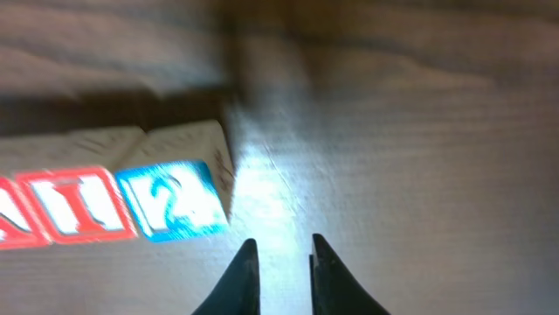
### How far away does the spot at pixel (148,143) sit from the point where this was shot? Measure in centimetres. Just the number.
10.1

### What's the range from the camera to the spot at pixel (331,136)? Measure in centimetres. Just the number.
11.6

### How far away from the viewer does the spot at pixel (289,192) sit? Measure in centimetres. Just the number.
12.9

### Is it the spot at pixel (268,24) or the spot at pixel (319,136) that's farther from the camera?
spot at pixel (319,136)

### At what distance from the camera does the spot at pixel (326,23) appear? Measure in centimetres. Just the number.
9.5

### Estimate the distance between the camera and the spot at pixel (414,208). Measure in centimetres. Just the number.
13.7

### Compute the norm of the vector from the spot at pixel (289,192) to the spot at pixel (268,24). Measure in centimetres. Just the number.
7.1

